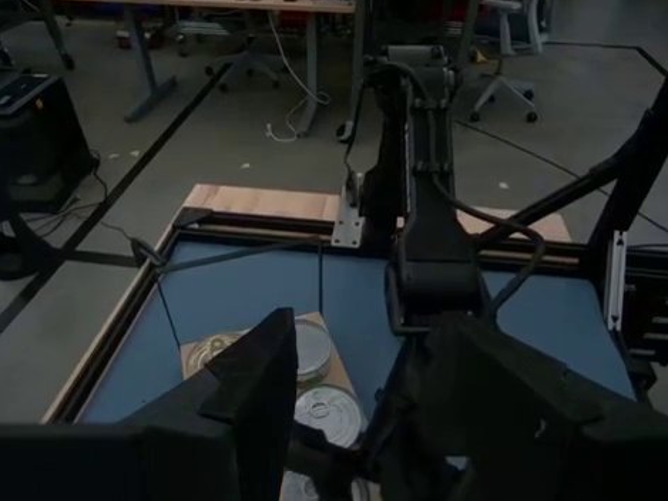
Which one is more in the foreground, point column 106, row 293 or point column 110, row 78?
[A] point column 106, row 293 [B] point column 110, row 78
A
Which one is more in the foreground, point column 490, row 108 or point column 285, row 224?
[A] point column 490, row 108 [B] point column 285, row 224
B
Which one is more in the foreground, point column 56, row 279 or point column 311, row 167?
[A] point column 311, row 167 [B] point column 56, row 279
B
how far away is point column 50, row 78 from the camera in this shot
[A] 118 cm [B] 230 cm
B
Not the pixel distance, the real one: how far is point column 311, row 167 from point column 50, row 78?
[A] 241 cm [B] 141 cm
B
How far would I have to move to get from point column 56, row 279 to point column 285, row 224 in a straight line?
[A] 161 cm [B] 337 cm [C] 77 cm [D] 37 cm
A
